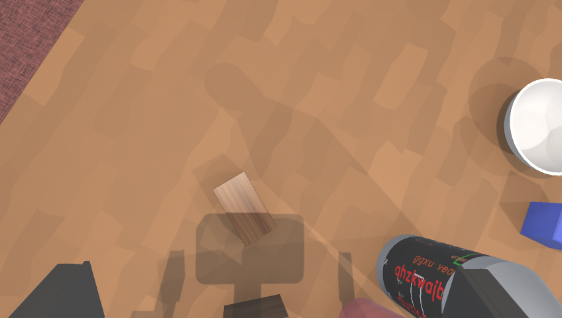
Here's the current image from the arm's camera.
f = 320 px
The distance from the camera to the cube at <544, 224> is thirteen inches.
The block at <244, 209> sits eleven inches from the camera.
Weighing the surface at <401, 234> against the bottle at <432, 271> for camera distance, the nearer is the bottle at <432, 271>.
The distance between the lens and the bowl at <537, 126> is fourteen inches.
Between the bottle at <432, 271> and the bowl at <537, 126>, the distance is nine inches.
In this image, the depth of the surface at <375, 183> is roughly thirteen inches.
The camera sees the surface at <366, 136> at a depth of thirteen inches.
